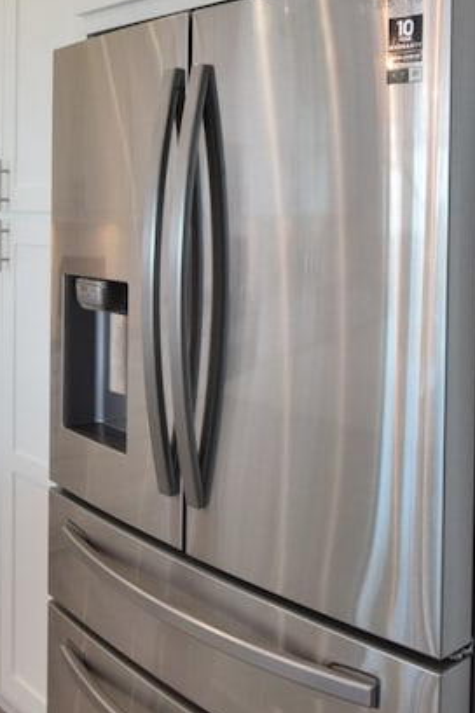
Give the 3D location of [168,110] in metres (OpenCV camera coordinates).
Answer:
(-0.11, -0.40, 1.39)

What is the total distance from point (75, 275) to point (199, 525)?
21.1 inches

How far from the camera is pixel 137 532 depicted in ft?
5.30

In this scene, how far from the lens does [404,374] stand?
117cm

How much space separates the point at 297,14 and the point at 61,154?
0.65 meters

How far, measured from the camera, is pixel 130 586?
1.61 m

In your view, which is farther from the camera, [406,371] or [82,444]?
[82,444]

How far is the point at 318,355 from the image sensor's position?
4.11ft

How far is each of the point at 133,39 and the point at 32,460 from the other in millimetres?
1148

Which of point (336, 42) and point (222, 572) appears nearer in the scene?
point (336, 42)

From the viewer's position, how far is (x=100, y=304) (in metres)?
1.63

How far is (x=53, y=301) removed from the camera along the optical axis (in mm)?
1765

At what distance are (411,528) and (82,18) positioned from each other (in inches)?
47.9

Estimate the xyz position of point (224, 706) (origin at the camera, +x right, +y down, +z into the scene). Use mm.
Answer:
(-30, 526, 1457)

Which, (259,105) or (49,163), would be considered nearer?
(259,105)

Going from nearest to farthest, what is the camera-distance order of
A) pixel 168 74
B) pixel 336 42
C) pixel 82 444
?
1. pixel 336 42
2. pixel 168 74
3. pixel 82 444

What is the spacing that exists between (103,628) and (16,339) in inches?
31.7

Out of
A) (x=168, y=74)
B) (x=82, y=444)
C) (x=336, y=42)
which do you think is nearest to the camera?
(x=336, y=42)

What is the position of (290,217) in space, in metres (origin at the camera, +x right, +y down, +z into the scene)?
(0.07, -0.20, 1.26)

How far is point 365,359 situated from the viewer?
3.95ft

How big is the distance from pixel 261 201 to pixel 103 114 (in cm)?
44

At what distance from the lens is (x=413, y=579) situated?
1.20m

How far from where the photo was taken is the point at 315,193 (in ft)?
4.01
